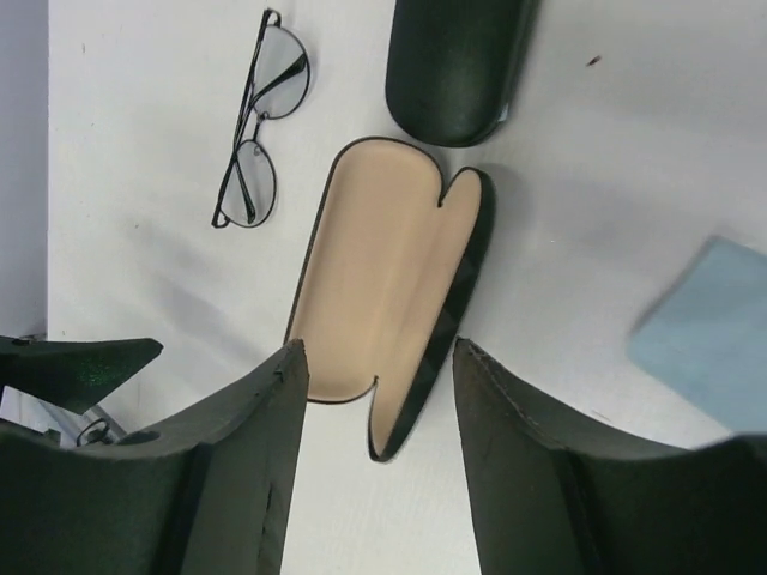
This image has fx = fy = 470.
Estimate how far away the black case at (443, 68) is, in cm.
22.8
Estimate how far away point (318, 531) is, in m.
0.345
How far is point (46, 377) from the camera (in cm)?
29.3
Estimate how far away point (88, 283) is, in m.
0.481
